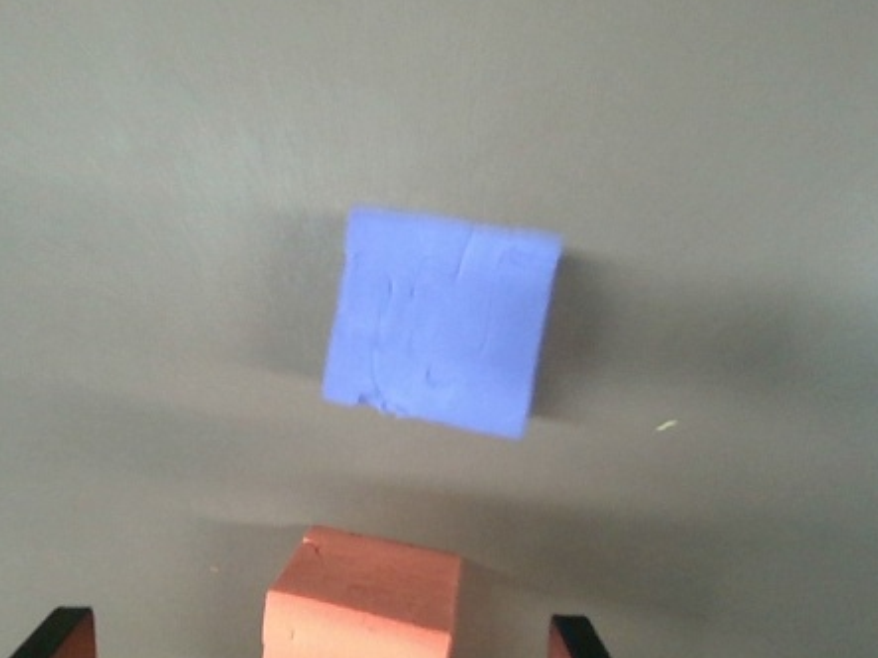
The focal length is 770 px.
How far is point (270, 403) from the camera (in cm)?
29.7
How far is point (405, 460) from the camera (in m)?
0.293
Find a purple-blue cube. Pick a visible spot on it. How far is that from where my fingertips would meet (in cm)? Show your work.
Where the fingertips would meet: pixel (322, 657), depth ~ 16.4 cm
Purple-blue cube: pixel (437, 333), depth ~ 22.6 cm
Ahead = object depth - fingertip depth = 22.6 - 16.4 = 6.2 cm
Right of the fingertips ~ 3.0 cm
Down from the fingertips ~ -7.2 cm
Straight-line distance = sqrt(ahead**2 + right**2 + down**2) = sqrt(6.2**2 + 3.0**2 + (-7.2)**2) = 10.0 cm
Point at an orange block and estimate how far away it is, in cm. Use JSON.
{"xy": [361, 607], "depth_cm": 24.4}
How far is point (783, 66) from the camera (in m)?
0.252
